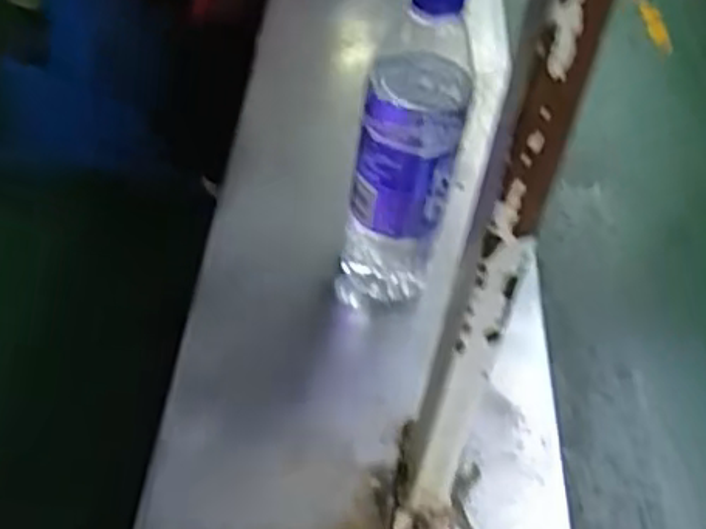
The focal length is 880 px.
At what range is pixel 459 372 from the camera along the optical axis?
0.402m

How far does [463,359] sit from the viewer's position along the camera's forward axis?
39.4cm

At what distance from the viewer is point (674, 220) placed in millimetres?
712

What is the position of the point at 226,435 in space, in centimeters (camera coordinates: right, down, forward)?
(-7.5, 10.3, 53.3)

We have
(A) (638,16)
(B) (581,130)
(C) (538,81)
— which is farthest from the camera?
(A) (638,16)

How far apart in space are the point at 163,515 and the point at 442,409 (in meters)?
0.169

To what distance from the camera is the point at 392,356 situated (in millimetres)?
601

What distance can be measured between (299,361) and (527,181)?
1.119 ft

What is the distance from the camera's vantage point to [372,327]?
598mm

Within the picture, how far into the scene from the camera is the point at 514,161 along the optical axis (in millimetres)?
310

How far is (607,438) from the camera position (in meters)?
0.567

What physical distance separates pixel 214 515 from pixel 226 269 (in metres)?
0.213

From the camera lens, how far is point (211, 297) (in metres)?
0.643

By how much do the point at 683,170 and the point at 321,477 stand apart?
420mm

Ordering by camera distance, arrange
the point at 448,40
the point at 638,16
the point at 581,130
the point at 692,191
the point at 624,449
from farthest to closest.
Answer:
the point at 638,16, the point at 581,130, the point at 692,191, the point at 624,449, the point at 448,40

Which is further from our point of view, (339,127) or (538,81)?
(339,127)

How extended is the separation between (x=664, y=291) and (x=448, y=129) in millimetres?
261

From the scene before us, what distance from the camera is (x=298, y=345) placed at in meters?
0.629

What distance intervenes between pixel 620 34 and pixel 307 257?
440 millimetres

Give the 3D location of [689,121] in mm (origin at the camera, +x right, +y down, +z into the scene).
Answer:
(292, -124, 757)

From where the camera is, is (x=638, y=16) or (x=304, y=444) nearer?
(x=304, y=444)

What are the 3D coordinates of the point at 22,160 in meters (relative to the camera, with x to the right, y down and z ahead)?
(-0.575, -0.182, 1.565)

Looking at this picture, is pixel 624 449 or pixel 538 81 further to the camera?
pixel 624 449
